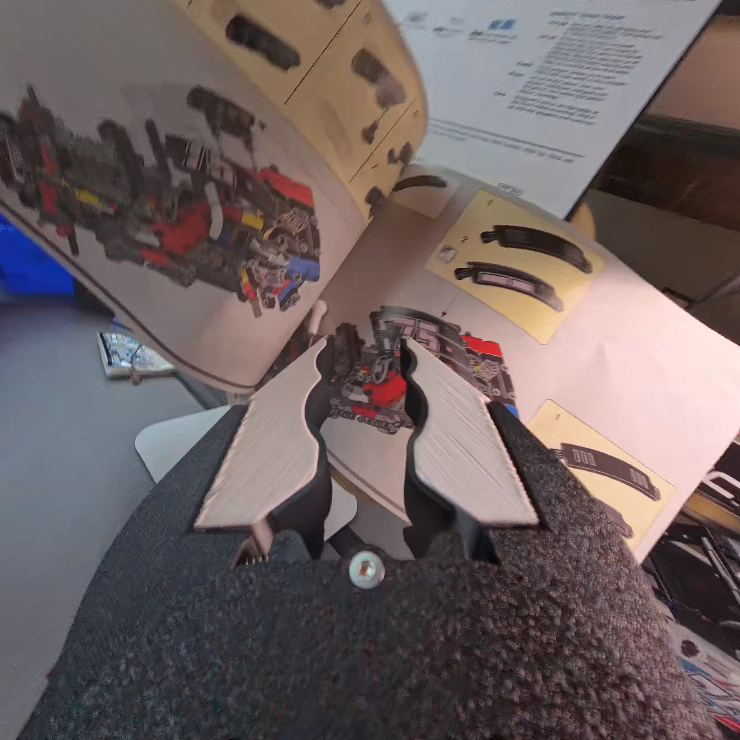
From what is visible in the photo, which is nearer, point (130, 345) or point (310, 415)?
point (310, 415)

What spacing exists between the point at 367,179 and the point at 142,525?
0.643 feet

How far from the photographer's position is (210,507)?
0.213ft

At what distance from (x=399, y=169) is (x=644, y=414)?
8.09 inches

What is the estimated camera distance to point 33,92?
0.141 meters

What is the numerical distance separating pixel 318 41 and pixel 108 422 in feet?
1.305

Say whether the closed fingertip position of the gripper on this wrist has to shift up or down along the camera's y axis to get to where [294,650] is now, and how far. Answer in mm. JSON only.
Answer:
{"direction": "down", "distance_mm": 53}

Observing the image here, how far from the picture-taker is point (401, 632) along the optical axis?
1.76 inches

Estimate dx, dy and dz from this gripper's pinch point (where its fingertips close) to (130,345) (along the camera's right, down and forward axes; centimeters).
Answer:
(-35.2, -2.2, 30.4)

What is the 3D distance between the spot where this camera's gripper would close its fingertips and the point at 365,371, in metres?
0.040

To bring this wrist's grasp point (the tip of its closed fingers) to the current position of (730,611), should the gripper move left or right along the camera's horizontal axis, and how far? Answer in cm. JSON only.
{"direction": "right", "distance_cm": 24.5}

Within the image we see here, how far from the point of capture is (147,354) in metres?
0.456

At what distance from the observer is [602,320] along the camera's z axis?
17.3 cm

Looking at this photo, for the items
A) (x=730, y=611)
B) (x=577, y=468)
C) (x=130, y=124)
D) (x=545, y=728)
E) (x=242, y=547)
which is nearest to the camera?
(x=545, y=728)

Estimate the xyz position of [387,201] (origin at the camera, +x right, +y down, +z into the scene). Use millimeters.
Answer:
(12, -112, 207)

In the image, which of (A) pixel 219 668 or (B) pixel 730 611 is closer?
(A) pixel 219 668

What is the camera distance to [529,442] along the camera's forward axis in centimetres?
8.1

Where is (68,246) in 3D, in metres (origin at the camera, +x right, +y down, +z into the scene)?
(-0.160, -0.065, 0.164)

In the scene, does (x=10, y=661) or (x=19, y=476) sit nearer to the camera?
(x=10, y=661)

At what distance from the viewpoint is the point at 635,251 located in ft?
10.100

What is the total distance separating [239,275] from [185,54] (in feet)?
0.310

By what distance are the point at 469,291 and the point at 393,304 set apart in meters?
0.045

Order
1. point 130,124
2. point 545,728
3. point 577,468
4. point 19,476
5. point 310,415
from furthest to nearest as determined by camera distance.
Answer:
point 19,476 → point 577,468 → point 130,124 → point 310,415 → point 545,728

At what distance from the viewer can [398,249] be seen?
197mm

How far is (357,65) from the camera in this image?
152 millimetres

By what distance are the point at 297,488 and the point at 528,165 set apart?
0.762ft

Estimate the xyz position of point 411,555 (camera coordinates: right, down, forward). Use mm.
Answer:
(46, 205, 343)
